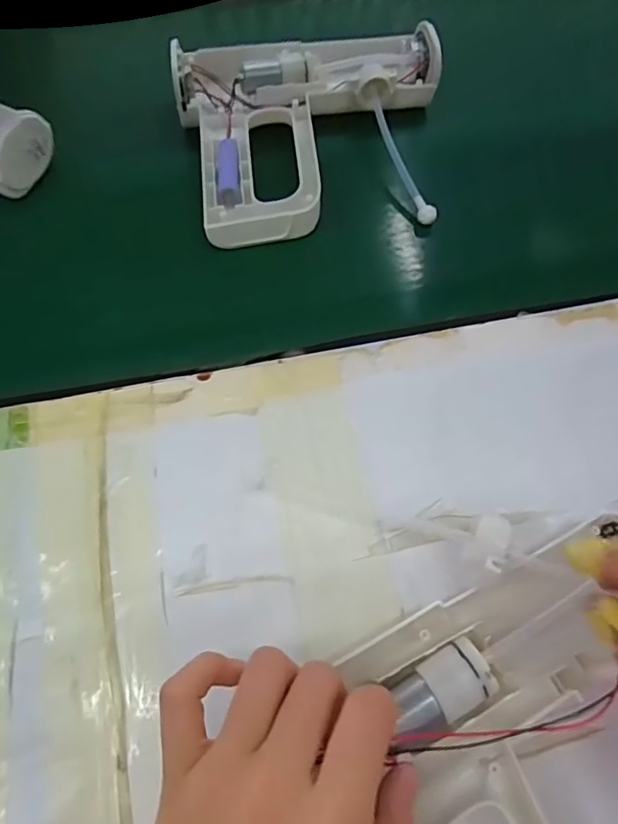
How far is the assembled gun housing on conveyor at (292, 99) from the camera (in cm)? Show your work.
Edge pixels: (170, 68), (442, 68)
True size ≈ 21.2 cm
Apparent size = 442 − 170 = 272 px
Focal length ≈ 550 px
Distance = focal length × true size / apparent size = 550 × 21.2 / 272 = 42.9 cm
